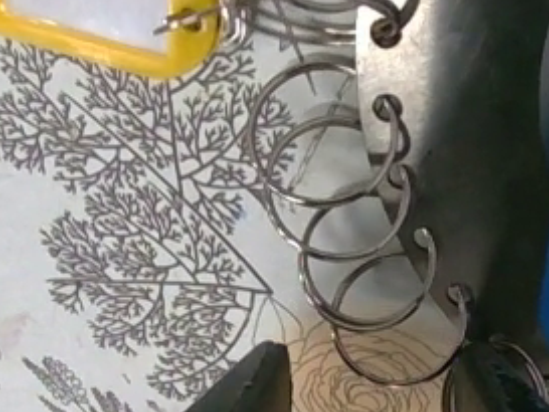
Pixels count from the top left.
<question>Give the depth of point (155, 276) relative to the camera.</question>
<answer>16.8cm</answer>
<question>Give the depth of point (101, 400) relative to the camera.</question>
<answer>19.0cm</answer>
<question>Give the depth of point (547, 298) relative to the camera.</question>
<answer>13.3cm</answer>
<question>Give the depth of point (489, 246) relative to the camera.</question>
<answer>13.8cm</answer>
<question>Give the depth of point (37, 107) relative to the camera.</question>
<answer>15.8cm</answer>
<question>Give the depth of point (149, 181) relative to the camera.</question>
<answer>15.7cm</answer>
